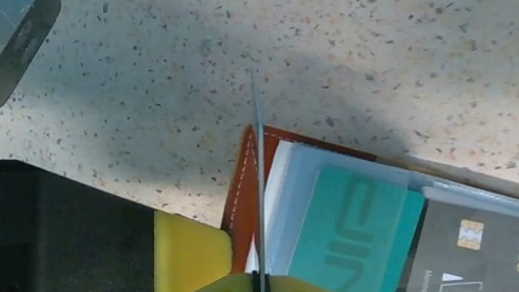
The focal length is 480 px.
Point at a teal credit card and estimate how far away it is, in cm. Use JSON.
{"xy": [360, 223], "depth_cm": 20.1}
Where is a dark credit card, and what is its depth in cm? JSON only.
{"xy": [471, 290], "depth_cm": 19.8}
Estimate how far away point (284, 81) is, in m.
0.225
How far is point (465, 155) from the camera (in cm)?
20.0
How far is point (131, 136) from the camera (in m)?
0.249
